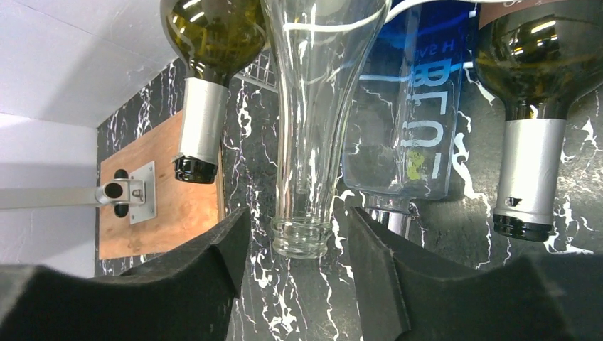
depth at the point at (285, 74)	154 mm.
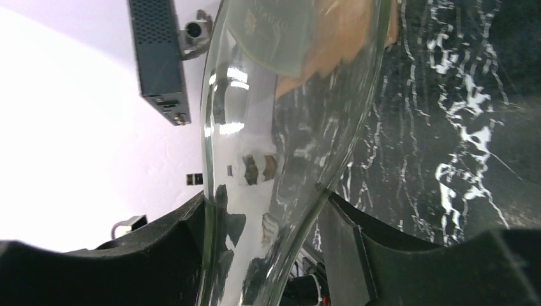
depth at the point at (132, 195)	785 mm.
